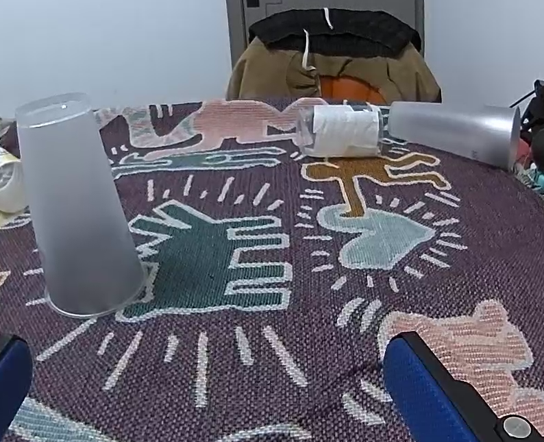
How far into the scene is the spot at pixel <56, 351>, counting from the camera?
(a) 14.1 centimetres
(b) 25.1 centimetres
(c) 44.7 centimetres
(b)
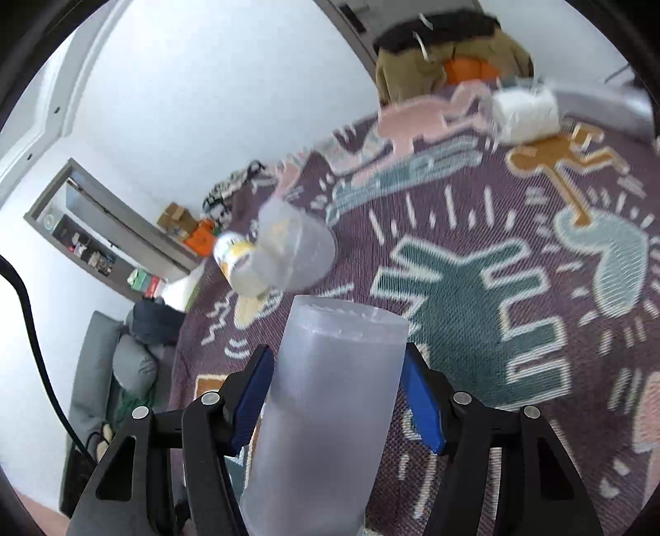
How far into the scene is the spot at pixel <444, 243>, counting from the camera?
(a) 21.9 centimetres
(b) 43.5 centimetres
(a)
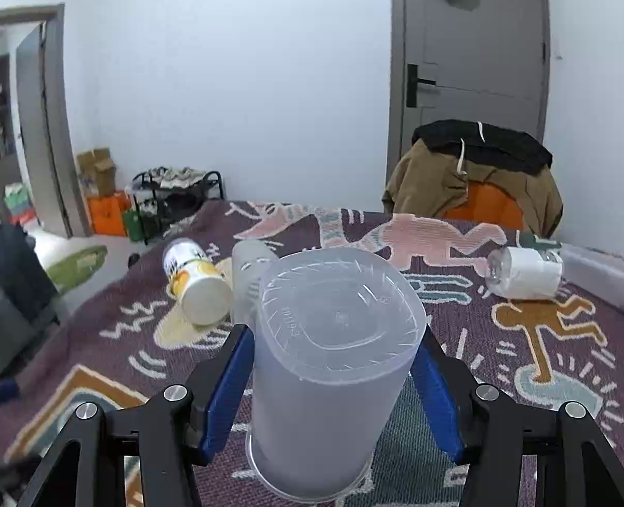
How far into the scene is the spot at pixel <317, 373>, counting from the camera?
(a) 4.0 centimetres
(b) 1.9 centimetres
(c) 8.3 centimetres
(c)
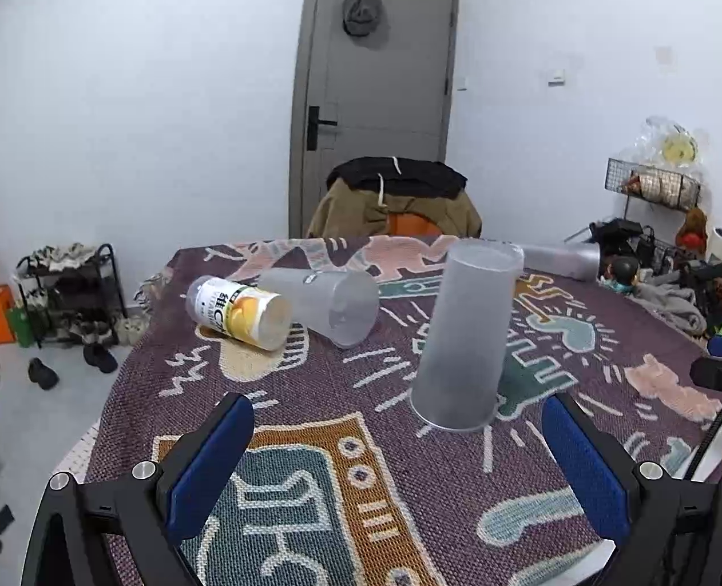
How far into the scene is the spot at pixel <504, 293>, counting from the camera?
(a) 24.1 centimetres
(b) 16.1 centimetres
(a)
